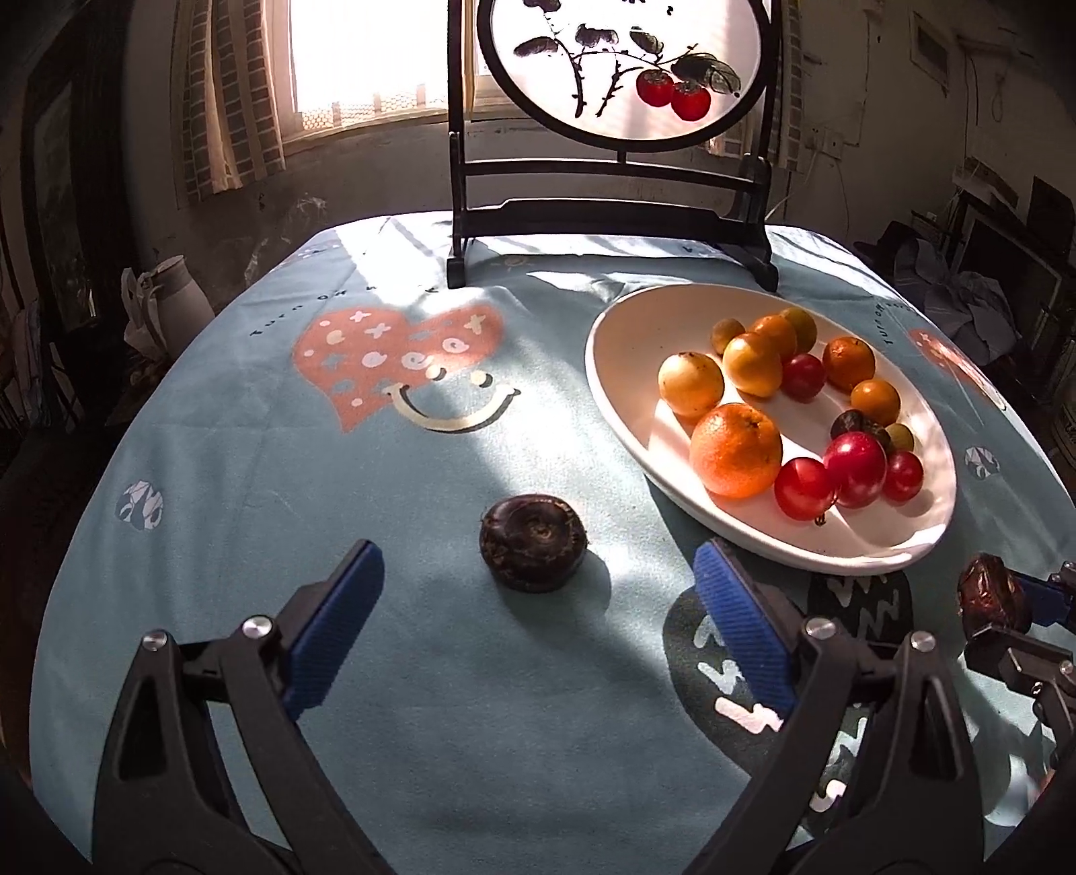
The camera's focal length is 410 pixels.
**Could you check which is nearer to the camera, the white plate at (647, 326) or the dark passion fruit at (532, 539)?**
The dark passion fruit is in front.

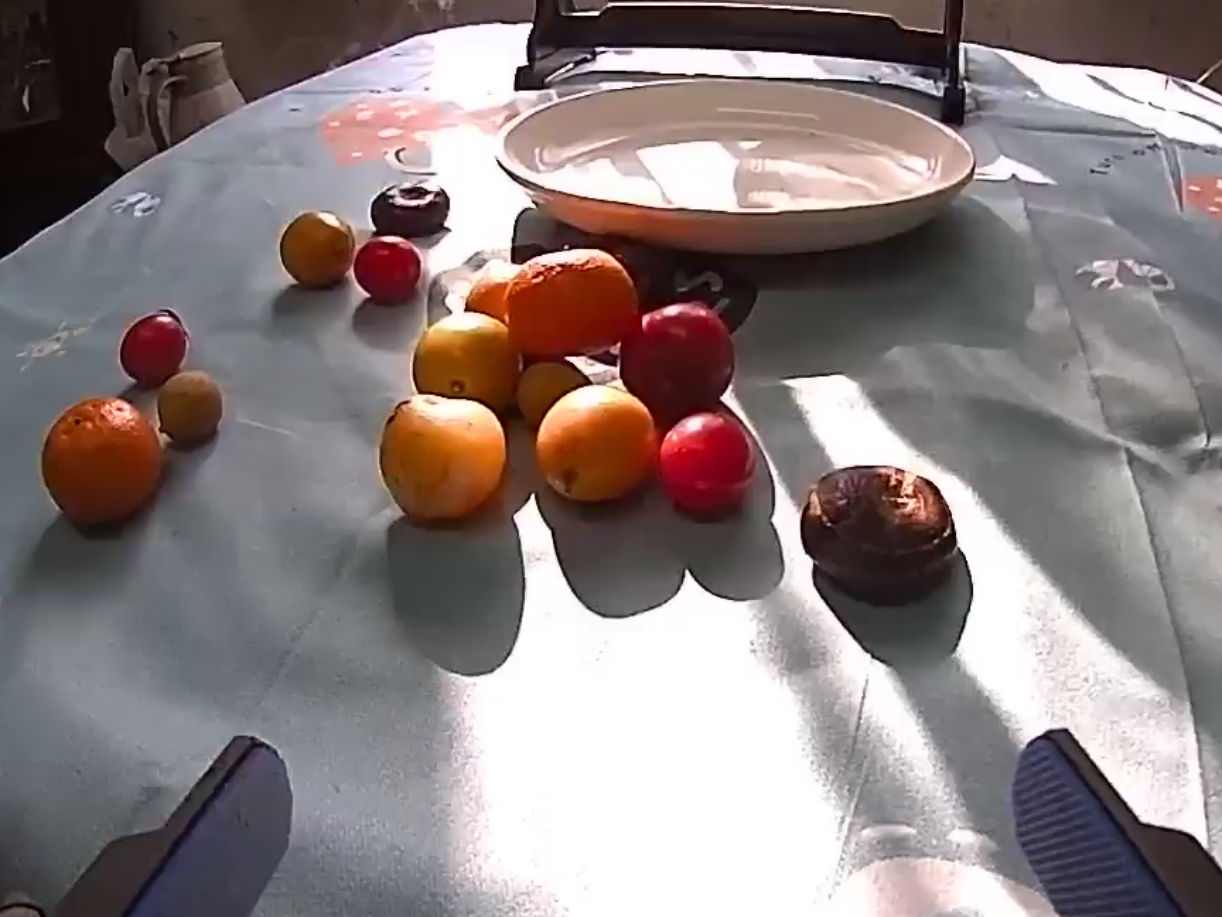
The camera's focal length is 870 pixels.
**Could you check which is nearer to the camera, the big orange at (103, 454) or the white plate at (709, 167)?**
The big orange is in front.

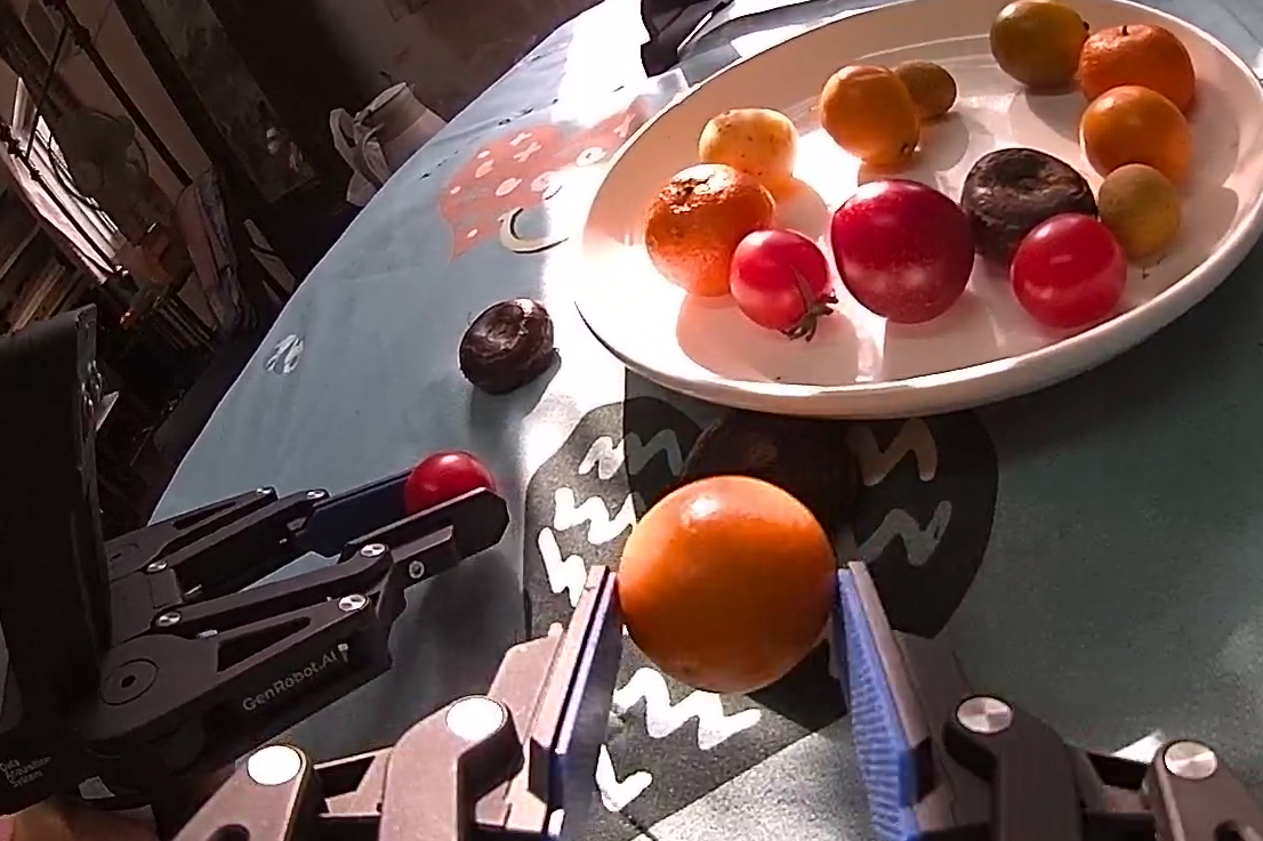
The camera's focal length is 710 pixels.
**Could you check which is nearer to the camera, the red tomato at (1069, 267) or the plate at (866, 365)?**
The red tomato is in front.

